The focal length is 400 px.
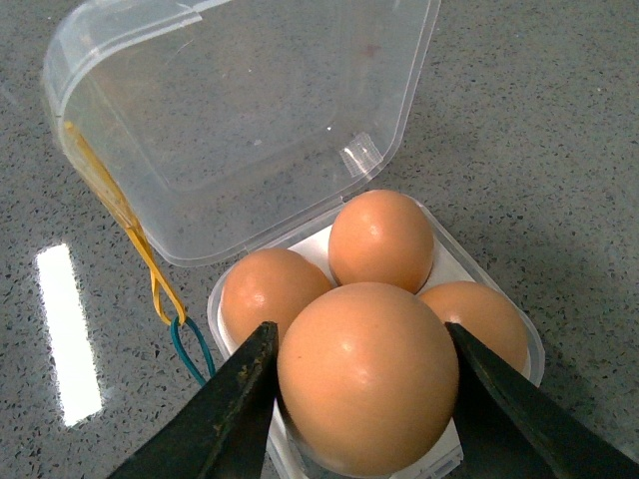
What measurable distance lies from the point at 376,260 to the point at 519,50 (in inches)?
9.48

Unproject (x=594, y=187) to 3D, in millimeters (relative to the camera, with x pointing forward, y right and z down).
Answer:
(216, 150, -32)

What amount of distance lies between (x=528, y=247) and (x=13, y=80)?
0.390m

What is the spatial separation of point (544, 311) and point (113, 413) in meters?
0.198

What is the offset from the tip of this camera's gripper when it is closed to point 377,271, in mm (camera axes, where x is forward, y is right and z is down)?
(43, 13, -13)

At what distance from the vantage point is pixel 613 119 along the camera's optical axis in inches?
9.53

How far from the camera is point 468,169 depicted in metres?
0.230

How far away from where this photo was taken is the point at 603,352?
169 millimetres

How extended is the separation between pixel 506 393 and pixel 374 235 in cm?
7.8

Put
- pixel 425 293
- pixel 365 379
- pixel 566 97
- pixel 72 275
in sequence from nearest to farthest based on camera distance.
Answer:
1. pixel 365 379
2. pixel 425 293
3. pixel 72 275
4. pixel 566 97

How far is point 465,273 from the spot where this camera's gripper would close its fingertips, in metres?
0.075

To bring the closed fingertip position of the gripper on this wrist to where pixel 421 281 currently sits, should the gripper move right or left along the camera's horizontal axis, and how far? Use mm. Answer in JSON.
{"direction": "right", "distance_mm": 31}

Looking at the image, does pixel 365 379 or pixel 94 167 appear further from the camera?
pixel 94 167

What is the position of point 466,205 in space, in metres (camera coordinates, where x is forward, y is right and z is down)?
(0.216, 0.080, -0.022)

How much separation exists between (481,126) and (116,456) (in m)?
0.260

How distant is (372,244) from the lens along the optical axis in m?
0.142

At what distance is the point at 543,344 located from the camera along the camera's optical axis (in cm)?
17.3

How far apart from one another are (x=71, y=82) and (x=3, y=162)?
24.8 cm

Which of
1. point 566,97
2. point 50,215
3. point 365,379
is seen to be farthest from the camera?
point 566,97

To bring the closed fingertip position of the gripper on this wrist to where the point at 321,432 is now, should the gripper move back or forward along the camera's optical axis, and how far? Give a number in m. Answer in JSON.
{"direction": "back", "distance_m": 0.023}

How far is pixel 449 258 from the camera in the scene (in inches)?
6.27

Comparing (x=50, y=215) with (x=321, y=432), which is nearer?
(x=321, y=432)

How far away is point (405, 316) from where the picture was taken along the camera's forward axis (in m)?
0.082

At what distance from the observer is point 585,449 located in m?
0.061

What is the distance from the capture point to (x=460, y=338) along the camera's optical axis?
0.089 m

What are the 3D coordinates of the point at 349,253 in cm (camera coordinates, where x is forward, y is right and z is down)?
(14.7, 1.1, 0.3)

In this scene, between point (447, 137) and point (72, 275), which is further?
point (447, 137)
